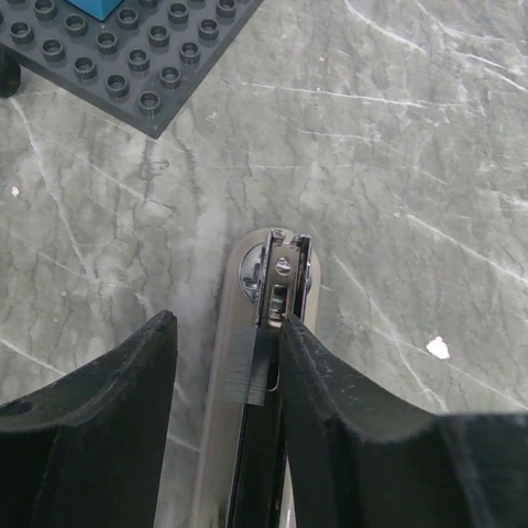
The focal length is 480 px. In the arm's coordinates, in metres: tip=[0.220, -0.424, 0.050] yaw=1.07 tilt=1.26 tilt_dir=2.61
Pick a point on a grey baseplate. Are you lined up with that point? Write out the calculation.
Grey baseplate: at (133, 61)
Going straight down, the gripper lands at: (223, 343)
Error right in the picture ≈ -0.043 m
Error up in the picture ≈ 0.120 m
Picture right, in the arm's axes = (cos(yaw), sin(yaw)) = (cos(1.07), sin(1.07)) = (0.480, 0.877)
Picture up, in the arm's axes = (-sin(yaw), cos(yaw)) = (-0.877, 0.480)
Move = error right × picture right + error up × picture up = -0.043 × (0.480, 0.877) + 0.120 × (-0.877, 0.480) = (-0.126, 0.020) m
Target = tip + move = (0.220, -0.424) + (-0.126, 0.020) = (0.094, -0.404) m
Length of the move = √((-0.126)² + 0.020²) = 0.128 m
Lined up (within 0.02 m)? 0.128 ≥ 0.02, so no
